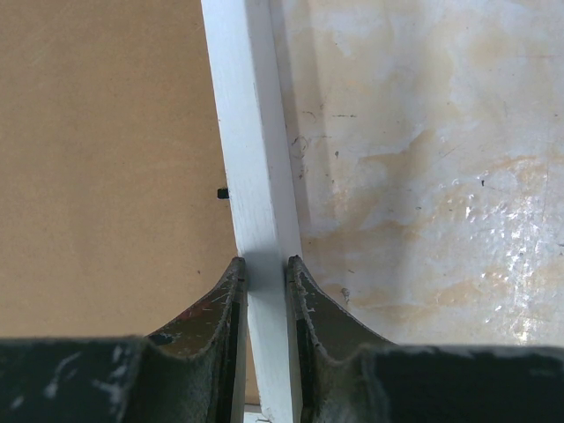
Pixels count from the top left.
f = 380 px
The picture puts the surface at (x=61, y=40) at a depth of 7 inches.
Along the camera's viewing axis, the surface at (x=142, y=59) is 7 inches out.
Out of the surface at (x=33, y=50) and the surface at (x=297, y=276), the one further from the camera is the surface at (x=33, y=50).
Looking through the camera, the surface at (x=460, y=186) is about 6 inches away.
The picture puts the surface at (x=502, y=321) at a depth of 6 inches.
